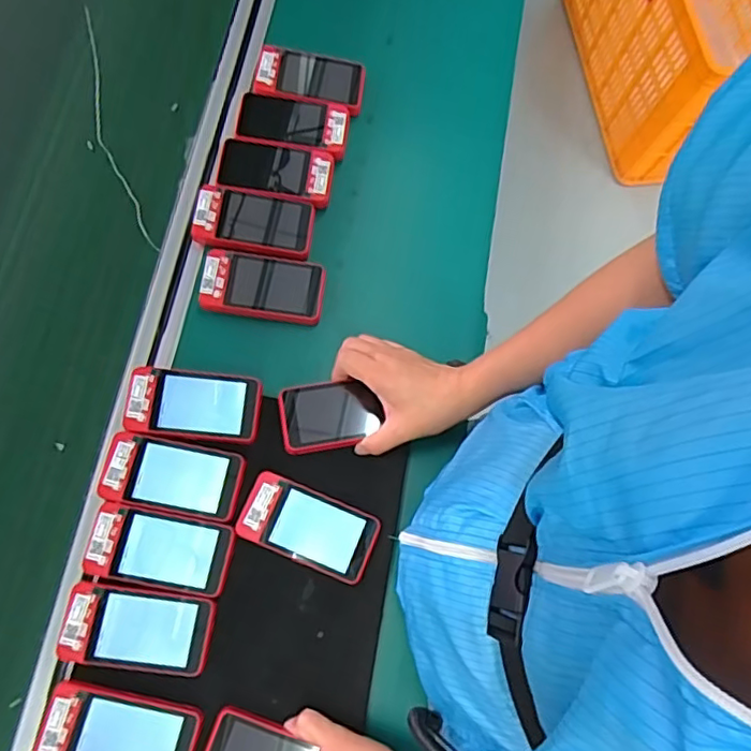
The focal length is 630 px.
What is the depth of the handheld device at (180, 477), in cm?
56.3
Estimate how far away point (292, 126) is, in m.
0.68
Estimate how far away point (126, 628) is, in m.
0.52
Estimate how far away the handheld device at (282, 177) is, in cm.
67.2
